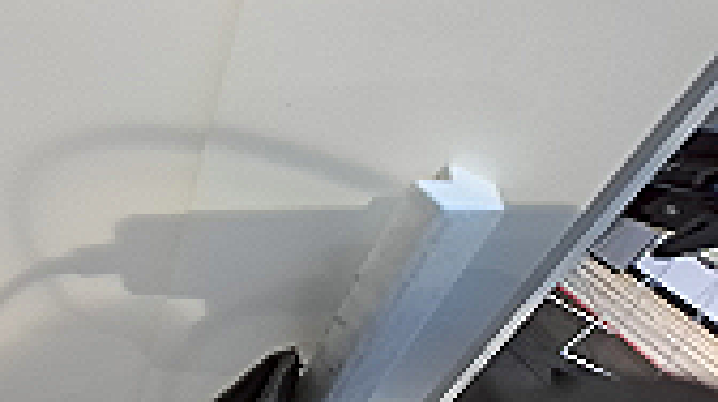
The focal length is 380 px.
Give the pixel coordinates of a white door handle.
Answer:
[420, 280]

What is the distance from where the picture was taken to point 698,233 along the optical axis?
0.948ft

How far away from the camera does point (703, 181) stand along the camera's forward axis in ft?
1.051

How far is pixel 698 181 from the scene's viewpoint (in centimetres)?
32.3
